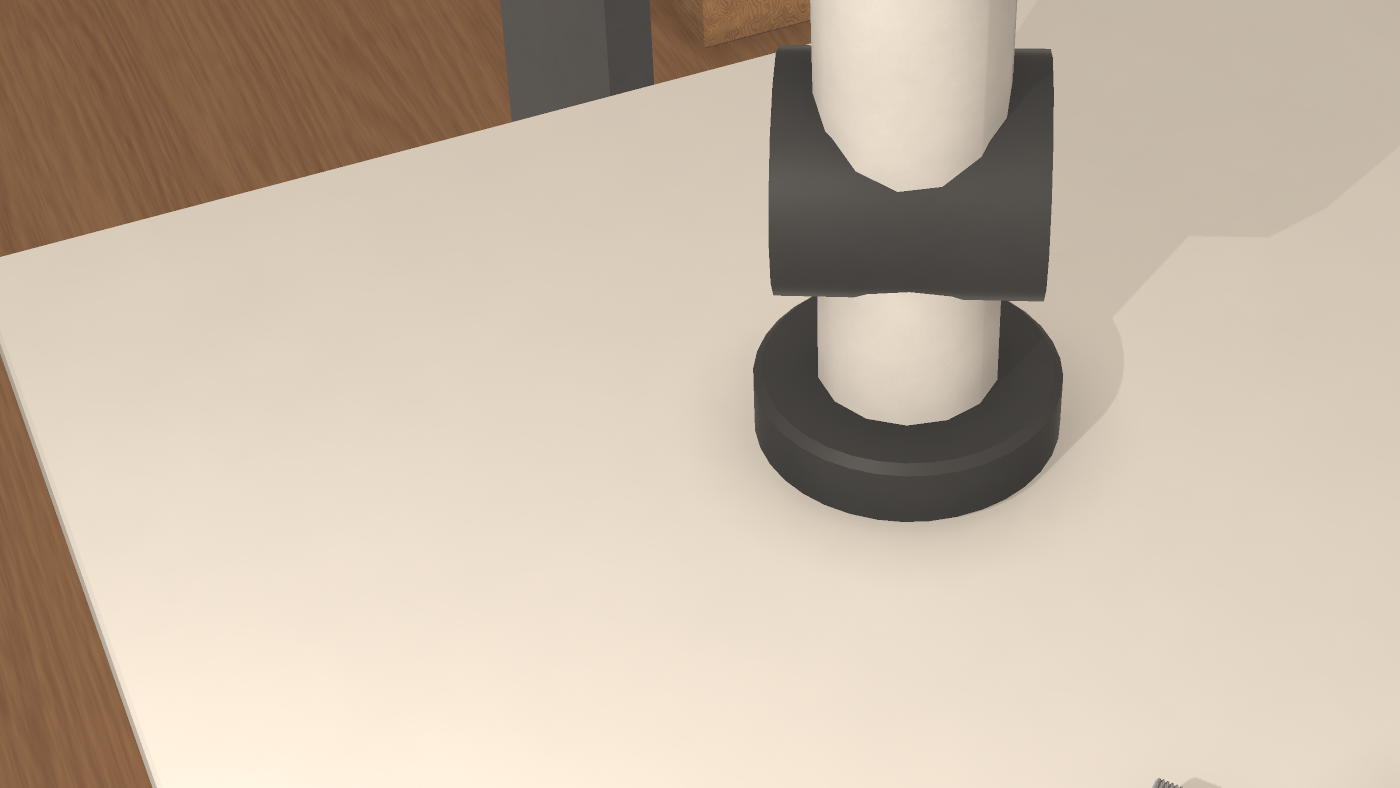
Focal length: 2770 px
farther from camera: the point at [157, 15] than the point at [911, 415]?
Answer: yes
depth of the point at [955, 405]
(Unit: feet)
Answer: Somewhere near 4.0 feet.
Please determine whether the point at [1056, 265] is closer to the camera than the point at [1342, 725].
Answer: no
